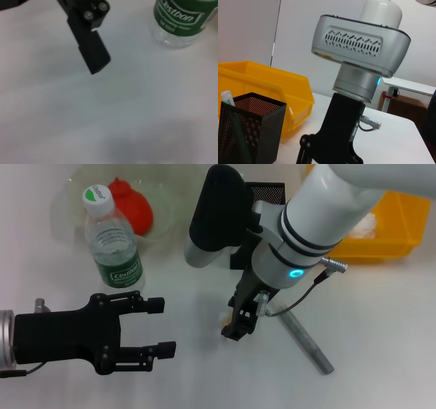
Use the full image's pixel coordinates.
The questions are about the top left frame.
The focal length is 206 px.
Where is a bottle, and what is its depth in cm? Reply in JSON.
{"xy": [184, 19], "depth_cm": 18.7}
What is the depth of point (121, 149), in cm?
20.3
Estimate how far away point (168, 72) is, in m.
0.230
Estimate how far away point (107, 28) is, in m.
0.247
